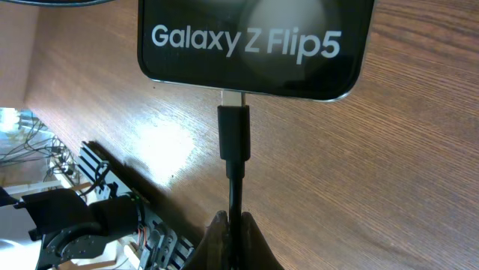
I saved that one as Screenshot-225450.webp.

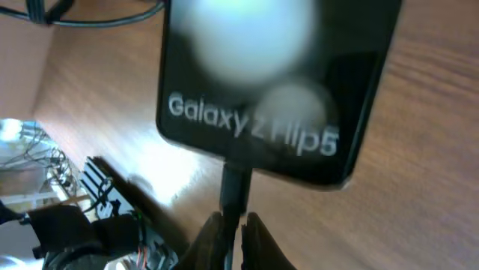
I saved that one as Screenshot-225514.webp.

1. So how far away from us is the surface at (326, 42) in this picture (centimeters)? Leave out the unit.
6.4
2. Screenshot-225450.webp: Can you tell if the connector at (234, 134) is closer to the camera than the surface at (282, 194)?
Yes
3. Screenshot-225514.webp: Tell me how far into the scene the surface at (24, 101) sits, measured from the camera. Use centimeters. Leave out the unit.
67.5
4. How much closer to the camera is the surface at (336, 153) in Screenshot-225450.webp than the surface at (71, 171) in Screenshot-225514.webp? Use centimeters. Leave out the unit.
185.1
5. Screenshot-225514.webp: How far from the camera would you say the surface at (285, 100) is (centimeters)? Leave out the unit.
7.0
